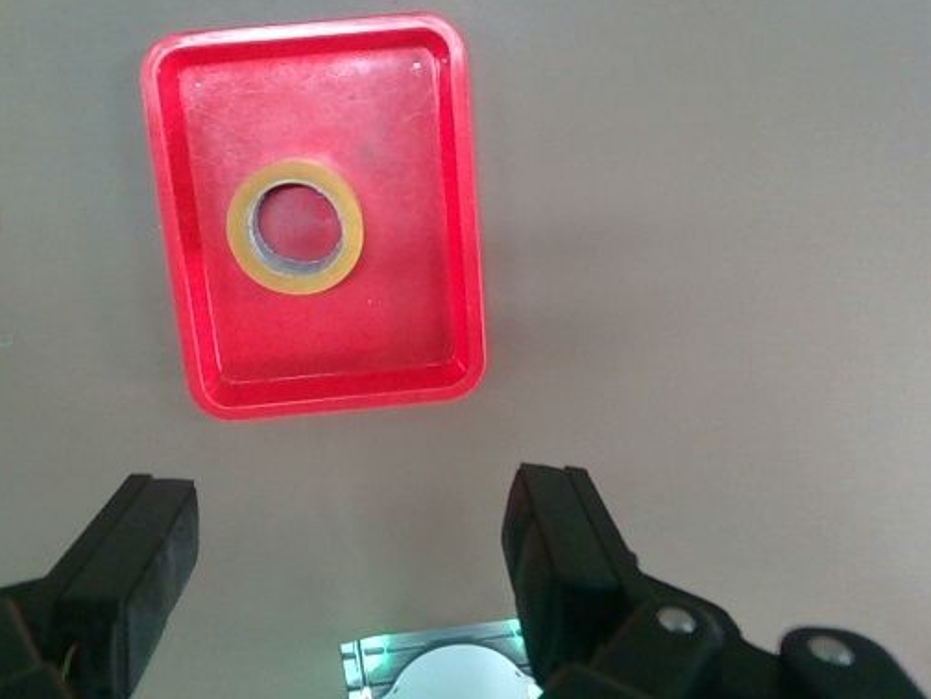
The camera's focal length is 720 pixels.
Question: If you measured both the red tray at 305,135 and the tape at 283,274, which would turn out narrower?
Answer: the tape

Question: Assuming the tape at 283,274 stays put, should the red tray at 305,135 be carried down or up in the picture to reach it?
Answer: down

